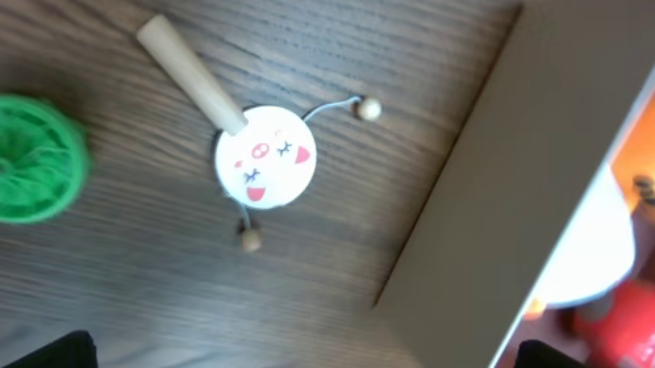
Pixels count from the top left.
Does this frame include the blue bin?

No

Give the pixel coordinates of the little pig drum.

(266, 158)

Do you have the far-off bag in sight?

No

